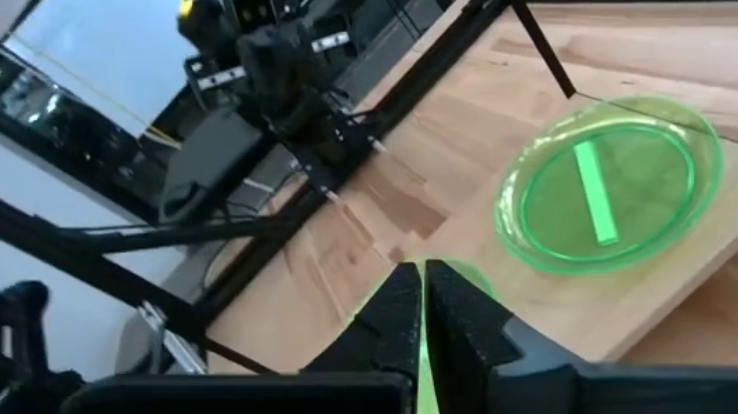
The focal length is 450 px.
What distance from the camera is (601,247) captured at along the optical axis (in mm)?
298

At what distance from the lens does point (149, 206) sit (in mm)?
3372

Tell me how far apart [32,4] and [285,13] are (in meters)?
3.096

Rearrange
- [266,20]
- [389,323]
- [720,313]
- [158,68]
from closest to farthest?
[389,323]
[720,313]
[266,20]
[158,68]

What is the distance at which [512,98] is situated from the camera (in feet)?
1.815

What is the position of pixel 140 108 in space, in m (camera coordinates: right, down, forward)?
(-1.510, -0.654, 2.981)

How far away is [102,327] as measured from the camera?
9.942ft

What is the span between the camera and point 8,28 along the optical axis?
8.994 ft

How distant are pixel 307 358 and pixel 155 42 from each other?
2959 millimetres

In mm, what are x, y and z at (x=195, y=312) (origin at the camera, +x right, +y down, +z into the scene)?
(-276, 168, 720)

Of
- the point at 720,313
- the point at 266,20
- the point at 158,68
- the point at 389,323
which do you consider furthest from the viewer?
the point at 158,68

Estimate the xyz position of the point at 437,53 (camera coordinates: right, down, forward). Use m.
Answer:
(0.114, -0.255, 0.737)

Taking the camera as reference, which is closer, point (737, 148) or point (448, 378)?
point (448, 378)

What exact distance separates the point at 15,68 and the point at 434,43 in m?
3.143

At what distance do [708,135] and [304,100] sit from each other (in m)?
0.491

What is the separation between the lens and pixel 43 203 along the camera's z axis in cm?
306.4

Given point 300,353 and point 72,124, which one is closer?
point 300,353

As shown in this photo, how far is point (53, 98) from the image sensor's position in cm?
292.1

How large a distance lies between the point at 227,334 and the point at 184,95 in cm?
272.2

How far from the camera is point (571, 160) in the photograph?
35.8cm

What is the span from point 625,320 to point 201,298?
68.0cm

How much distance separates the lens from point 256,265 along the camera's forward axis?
74.1cm

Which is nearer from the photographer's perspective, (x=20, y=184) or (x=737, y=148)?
(x=737, y=148)
